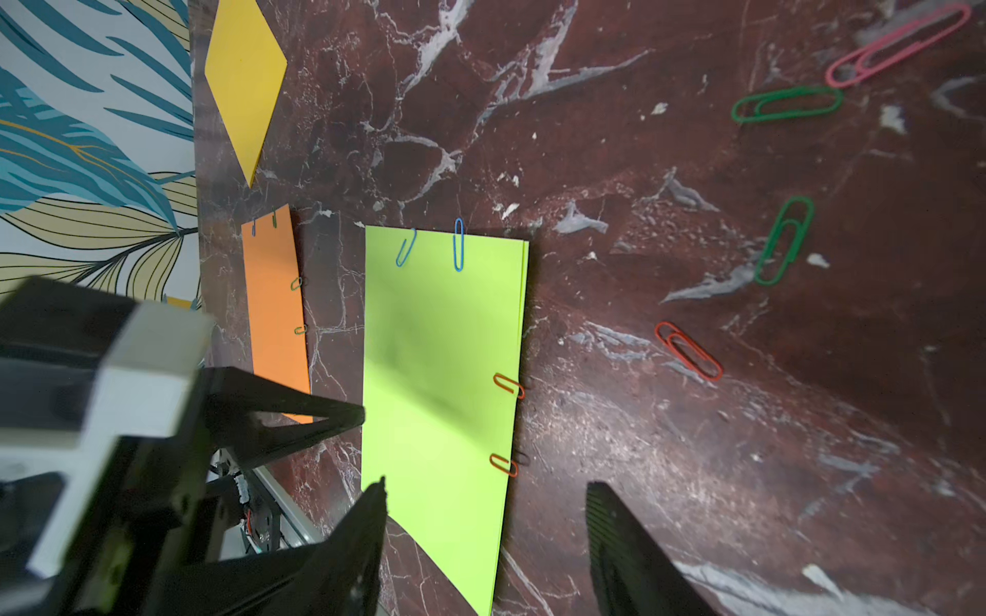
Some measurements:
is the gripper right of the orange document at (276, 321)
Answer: Yep.
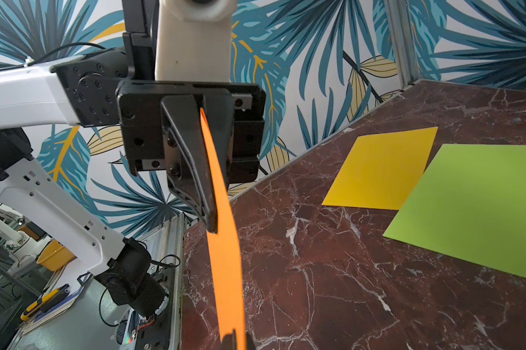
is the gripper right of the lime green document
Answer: Nope.
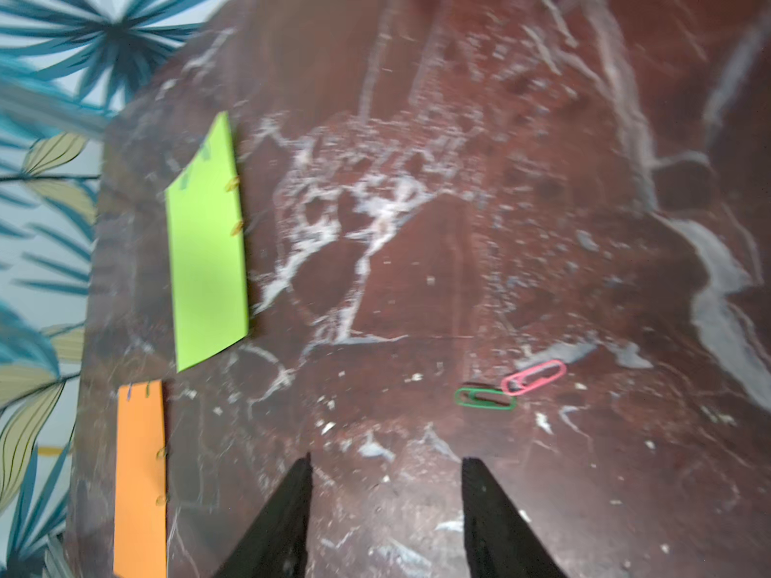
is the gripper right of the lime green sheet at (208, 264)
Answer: Yep.
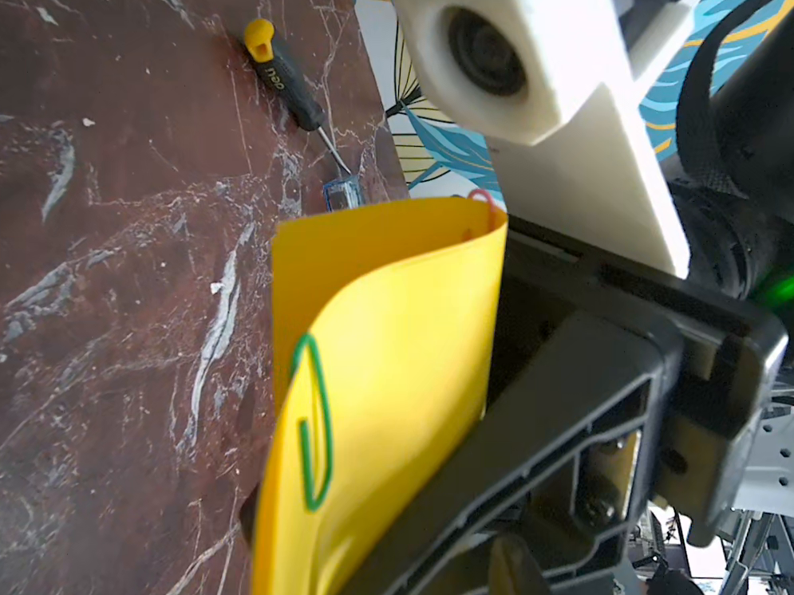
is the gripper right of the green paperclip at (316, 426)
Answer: Yep.
